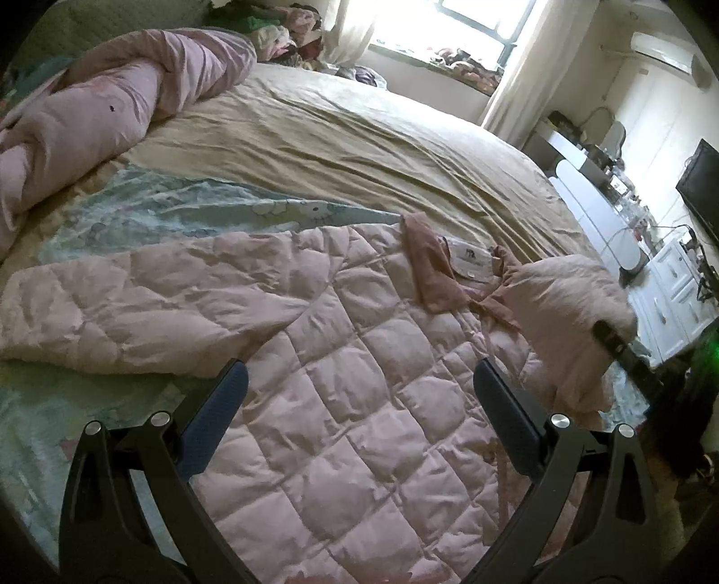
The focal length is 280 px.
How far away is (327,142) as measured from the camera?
0.591 metres

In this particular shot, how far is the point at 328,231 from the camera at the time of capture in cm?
36.0

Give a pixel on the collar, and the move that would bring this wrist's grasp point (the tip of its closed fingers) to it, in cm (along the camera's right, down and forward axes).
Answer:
(432, 274), offset (9.7, -5.0, 22.7)

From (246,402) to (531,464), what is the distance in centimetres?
21.4

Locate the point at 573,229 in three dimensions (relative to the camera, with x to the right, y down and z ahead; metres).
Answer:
(0.780, -0.206, 0.768)

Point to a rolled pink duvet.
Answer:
(113, 112)

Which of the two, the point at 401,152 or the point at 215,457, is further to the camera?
the point at 401,152

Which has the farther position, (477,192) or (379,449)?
(477,192)

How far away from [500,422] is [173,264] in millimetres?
326

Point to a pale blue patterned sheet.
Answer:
(171,211)

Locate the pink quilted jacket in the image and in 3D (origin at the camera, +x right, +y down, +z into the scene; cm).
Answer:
(342, 382), at (-1.6, 9.0, 24.9)

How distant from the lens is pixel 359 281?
32.5 cm

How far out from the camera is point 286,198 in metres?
0.408

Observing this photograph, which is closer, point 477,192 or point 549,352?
point 549,352

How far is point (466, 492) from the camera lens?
0.199 metres

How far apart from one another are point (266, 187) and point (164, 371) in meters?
0.333

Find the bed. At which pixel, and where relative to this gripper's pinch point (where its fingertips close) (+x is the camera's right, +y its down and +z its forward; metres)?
[360,135], offset (0.004, -0.443, 0.541)

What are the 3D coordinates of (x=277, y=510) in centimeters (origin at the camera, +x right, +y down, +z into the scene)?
(-6.2, 17.0, 15.3)

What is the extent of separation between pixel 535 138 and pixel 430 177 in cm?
244.3

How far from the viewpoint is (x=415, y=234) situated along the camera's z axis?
0.374 meters

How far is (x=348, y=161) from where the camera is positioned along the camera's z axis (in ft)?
1.817

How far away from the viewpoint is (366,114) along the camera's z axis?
79.9 cm
